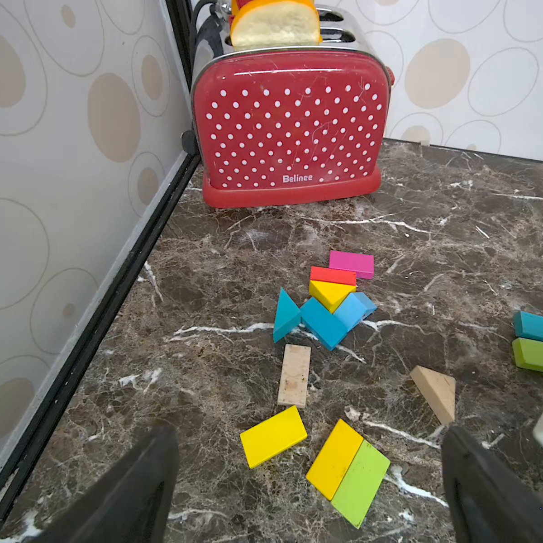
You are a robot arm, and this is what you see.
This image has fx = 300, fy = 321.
What distance along the pointing axis separates the jaws from the bare brick at column 294, row 374, in mm?
184 mm

Say the depth of the single yellow brick at column 273, row 435. In mm, please.
297 mm

Should the hand be moved left or right to match up with the bare brick at column 294, row 374?
left

